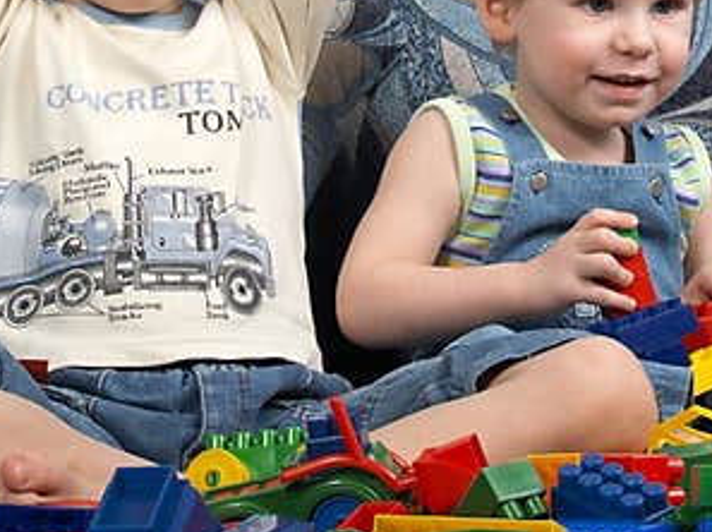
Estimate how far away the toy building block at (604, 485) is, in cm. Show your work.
Edges: (551, 491), (668, 491)
Actual span ≈ 5.8 cm
Apparent span = 668 − 551 = 117 px
Focal length ≈ 2560 px
Depth = focal length × actual span ÷ apparent span = 2560 × 5.8 ÷ 117 = 126.9 cm
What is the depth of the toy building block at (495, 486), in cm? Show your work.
Edges: (453, 511), (548, 511)
Actual span ≈ 4.5 cm
Apparent span = 548 − 453 = 95 px
Depth = focal length × actual span ÷ apparent span = 2560 × 4.5 ÷ 95 = 121.3 cm
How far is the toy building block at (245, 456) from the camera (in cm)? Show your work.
Edges: (184, 471), (308, 442)
Actual span ≈ 6.6 cm
Apparent span = √((308 − 184)² + (471 − 442)²) = 127 px
Depth = focal length × actual span ÷ apparent span = 2560 × 6.6 ÷ 127 = 133.0 cm
